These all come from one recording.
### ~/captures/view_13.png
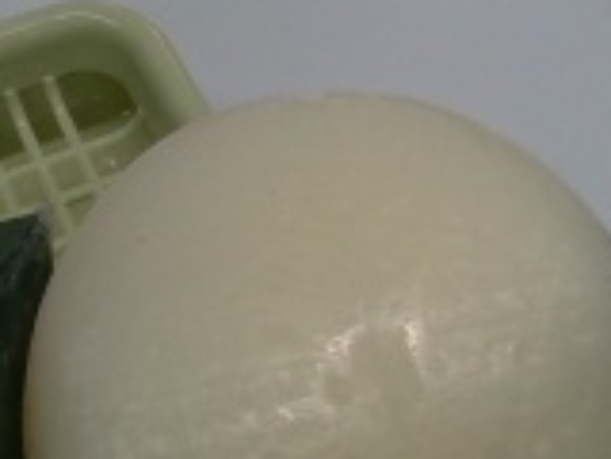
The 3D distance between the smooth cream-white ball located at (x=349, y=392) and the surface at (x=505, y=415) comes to 0.5 inches.
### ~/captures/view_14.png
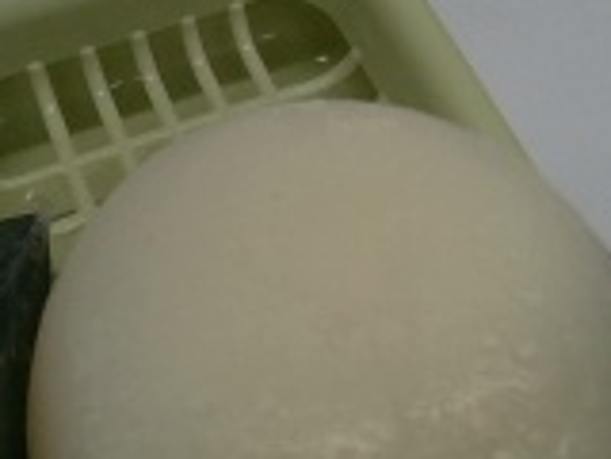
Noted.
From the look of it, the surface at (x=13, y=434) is 3.1 inches from the camera.
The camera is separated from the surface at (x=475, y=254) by 3.1 inches.
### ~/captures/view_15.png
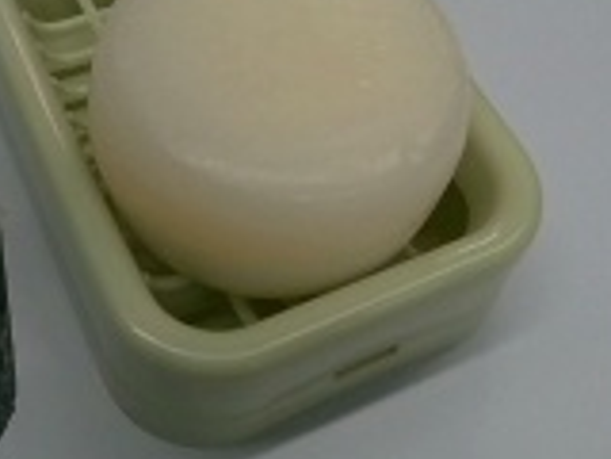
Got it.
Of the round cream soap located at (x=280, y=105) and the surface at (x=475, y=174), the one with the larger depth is the surface at (x=475, y=174).
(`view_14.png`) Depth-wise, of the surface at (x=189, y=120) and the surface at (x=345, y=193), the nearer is the surface at (x=345, y=193).
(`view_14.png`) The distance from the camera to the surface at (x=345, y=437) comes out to 2.8 inches.
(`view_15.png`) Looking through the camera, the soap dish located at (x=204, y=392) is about 5.4 inches away.
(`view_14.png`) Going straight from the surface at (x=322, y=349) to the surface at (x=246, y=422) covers 0.4 inches.
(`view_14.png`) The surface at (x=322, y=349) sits 2.9 inches from the camera.
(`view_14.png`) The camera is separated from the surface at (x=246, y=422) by 2.8 inches.
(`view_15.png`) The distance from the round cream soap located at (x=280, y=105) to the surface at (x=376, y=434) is 2.6 inches.
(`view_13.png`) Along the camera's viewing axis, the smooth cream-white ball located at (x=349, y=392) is 2.8 inches out.
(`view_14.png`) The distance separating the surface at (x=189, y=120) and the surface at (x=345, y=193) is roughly 2.4 inches.
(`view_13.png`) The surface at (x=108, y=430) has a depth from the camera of 2.8 inches.
